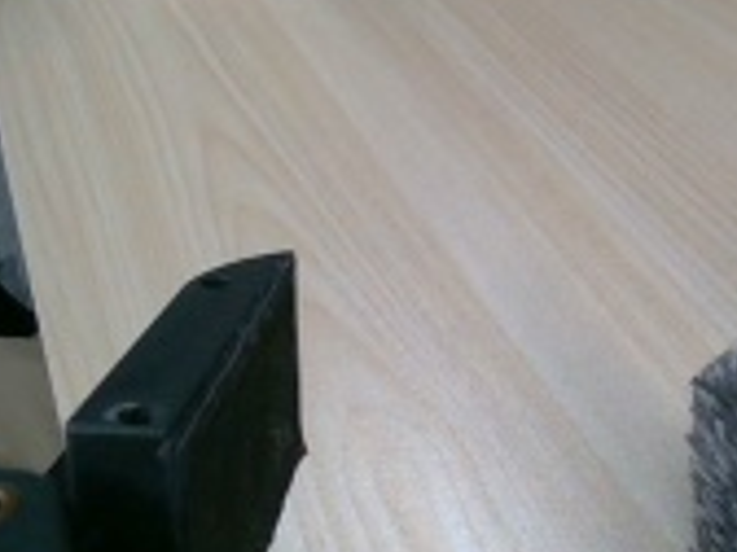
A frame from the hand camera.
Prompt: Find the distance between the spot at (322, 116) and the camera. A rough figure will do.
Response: The distance between the camera and the spot at (322, 116) comes out to 27 cm.

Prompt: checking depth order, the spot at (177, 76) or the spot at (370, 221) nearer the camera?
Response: For the spot at (177, 76) versus the spot at (370, 221), closer to the camera is the spot at (370, 221).

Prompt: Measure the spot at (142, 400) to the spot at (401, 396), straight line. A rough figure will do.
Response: The distance separating the spot at (142, 400) and the spot at (401, 396) is roughly 13 cm.

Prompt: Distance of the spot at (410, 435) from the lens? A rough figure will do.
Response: Seen from the camera, the spot at (410, 435) lies at a depth of 19 cm.

